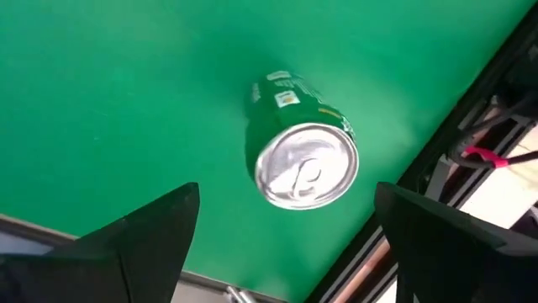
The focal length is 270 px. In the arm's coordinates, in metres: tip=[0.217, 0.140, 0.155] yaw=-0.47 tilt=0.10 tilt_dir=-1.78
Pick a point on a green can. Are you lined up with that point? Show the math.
Green can: at (300, 151)
Where the gripper would land: (285, 153)
Offset right in the image ≈ 0.008 m
Offset up in the image ≈ 0.002 m
Image right, in the arm's axes = (cos(yaw), sin(yaw)) = (cos(-0.47), sin(-0.47)) = (0.892, -0.453)
Image up, in the arm's axes = (-sin(yaw), cos(yaw)) = (0.453, 0.892)
Move = offset right × image right + offset up × image up = 0.008 × (0.892, -0.453) + 0.002 × (0.453, 0.892) = (0.008, -0.002) m
New position = tip + move = (0.217, 0.140) + (0.008, -0.002) = (0.225, 0.138) m
Length of the move = √(0.008² + (-0.002)²) = 0.008 m
Lined up (within 0.02 m)? 0.008 < 0.02, so yes
